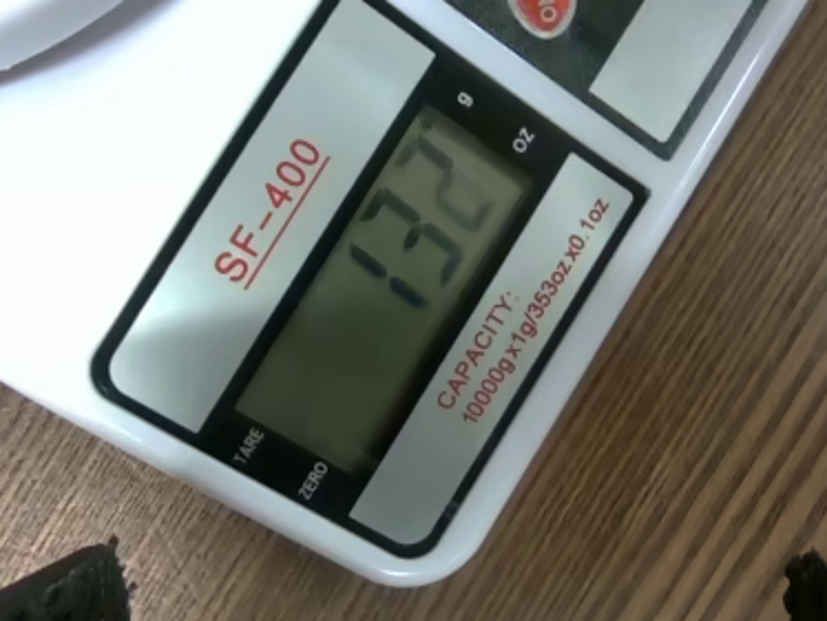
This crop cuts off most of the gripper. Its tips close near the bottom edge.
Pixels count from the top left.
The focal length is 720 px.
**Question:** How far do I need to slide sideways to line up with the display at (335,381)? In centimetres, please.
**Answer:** left 2.0 cm

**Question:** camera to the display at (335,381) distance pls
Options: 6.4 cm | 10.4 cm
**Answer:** 10.4 cm

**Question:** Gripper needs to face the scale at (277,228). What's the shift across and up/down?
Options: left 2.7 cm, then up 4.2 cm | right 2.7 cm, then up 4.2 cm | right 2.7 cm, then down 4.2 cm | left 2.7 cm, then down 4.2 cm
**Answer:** left 2.7 cm, then up 4.2 cm

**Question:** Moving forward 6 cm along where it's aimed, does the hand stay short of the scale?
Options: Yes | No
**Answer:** No

